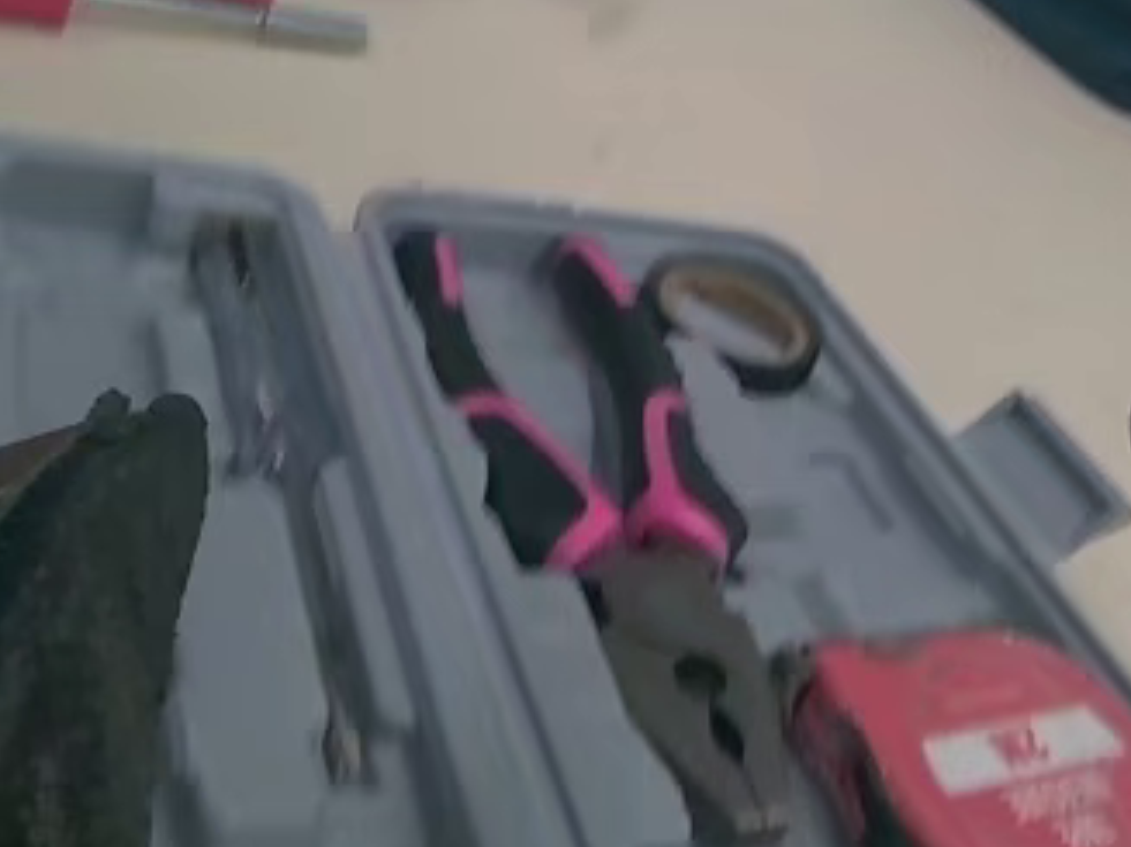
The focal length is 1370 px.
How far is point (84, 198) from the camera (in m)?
0.270
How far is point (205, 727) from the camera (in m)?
0.181
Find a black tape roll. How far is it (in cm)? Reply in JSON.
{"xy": [707, 295], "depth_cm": 33.4}
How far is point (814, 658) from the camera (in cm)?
22.9
